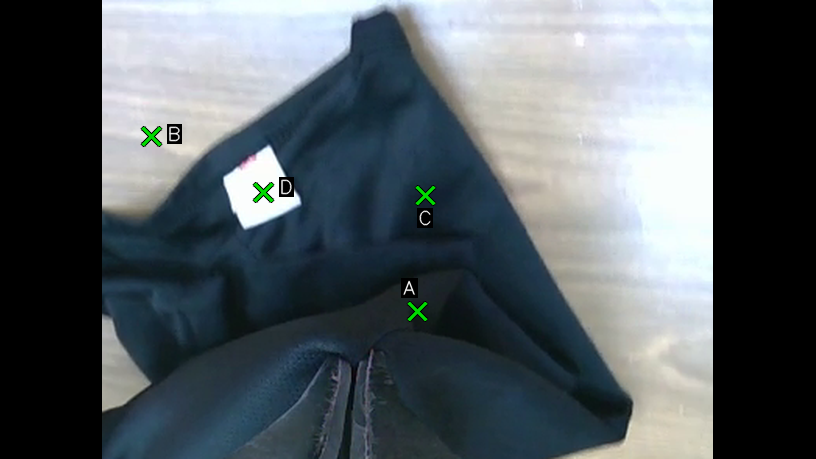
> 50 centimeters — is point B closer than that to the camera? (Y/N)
Y.
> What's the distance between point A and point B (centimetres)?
13.7 centimeters.
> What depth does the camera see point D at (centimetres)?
26.4 centimeters.
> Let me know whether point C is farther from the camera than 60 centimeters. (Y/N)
N.
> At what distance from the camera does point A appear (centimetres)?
24.1 centimeters.
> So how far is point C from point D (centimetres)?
7.1 centimeters.
